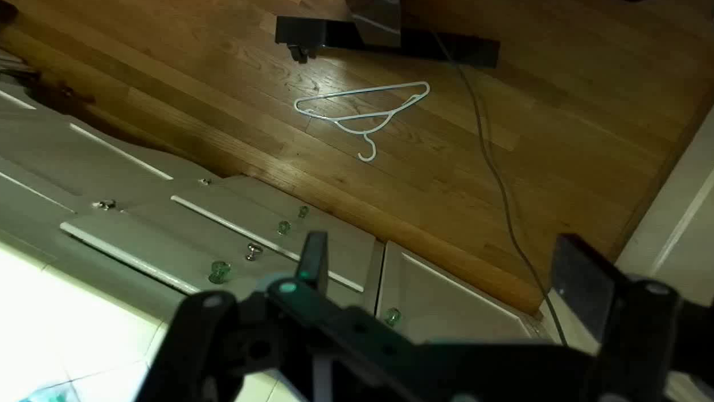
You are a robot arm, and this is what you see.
**What's the depth of the spot at [479, 65] in this frame? Answer in a sentence.**
The distance between the lens and the spot at [479, 65] is 1102 millimeters.

**Pick the nearer of the spot at [495, 213] and the spot at [75, 146]. Answer in a sentence.**
Of the spot at [495, 213] and the spot at [75, 146], nearest the camera position is the spot at [75, 146].

**Say the depth of the spot at [450, 175]. Answer in a sentence.**
The distance from the camera to the spot at [450, 175] is 1285 millimeters.

**Under 400 millimeters from the camera, the spot at [26, 203]? Write 1 for yes and 0 for no.**
0

